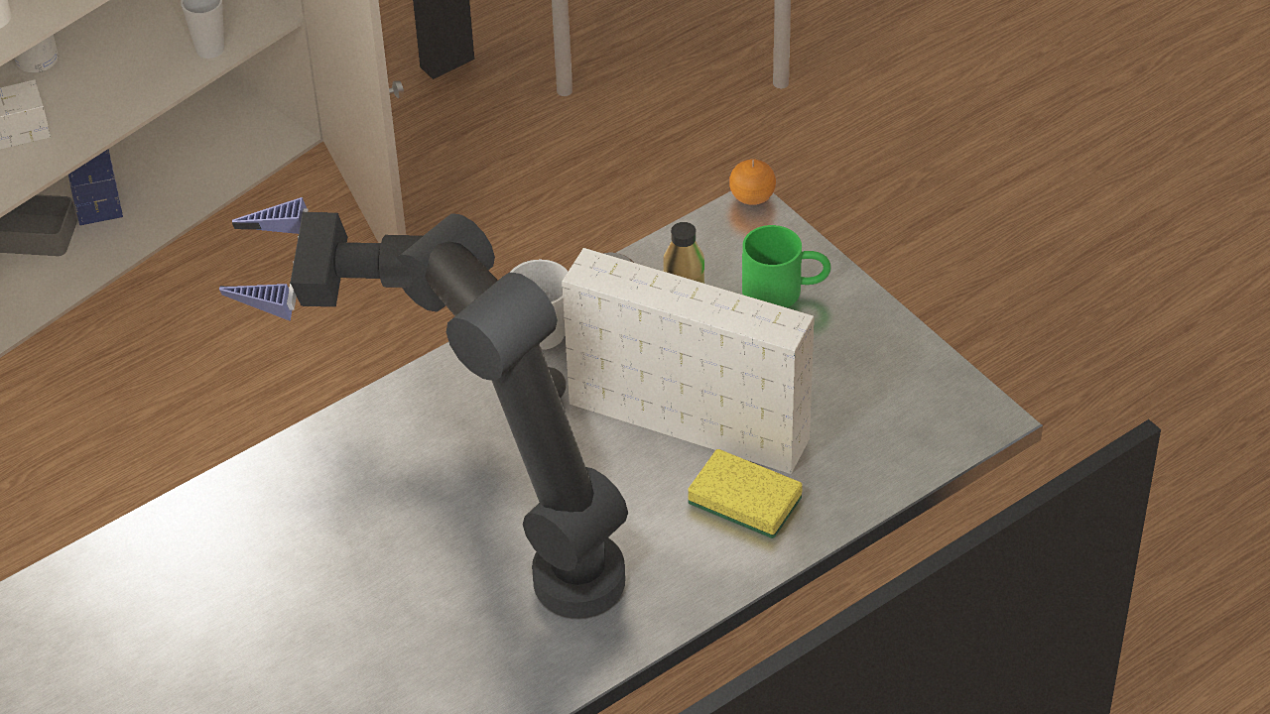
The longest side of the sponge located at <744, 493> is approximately 0.12 meters.
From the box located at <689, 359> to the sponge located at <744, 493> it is 0.17 meters.
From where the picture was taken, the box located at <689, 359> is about 3.07 meters away.
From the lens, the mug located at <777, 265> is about 3.26 meters away.
